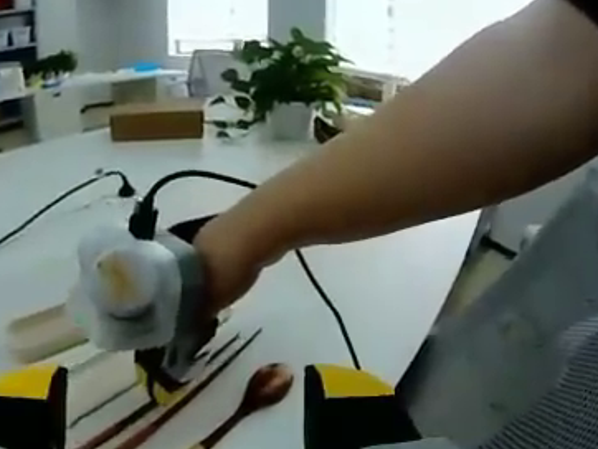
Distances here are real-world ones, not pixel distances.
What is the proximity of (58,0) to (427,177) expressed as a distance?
18.940ft

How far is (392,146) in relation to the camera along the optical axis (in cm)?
19.2

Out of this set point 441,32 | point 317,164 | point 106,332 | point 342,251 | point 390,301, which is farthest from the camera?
point 441,32

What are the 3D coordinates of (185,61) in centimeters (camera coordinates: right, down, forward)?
(-126.3, -195.9, 369.3)

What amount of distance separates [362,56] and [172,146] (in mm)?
2033

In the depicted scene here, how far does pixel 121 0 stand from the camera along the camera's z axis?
4043 mm

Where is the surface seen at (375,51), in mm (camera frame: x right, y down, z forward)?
(649, -1249, 2360)

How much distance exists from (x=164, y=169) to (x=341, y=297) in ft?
1.768

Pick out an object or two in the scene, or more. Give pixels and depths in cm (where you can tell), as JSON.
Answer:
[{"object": "wooden spoon", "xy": [227, 425], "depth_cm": 27.3}, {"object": "potted plant", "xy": [289, 76], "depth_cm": 103.0}, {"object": "cardboard box", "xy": [156, 121], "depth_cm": 95.3}, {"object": "black cable", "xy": [10, 235]}]

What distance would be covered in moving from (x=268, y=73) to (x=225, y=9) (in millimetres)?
2738

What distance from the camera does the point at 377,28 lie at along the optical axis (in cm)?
227.9

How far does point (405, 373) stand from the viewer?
0.369 meters

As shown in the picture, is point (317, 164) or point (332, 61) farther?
point (332, 61)

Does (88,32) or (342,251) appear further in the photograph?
(88,32)

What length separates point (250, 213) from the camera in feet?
0.730

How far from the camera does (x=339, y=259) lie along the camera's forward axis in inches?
21.49

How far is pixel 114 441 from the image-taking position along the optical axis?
0.233m

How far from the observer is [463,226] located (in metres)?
0.712
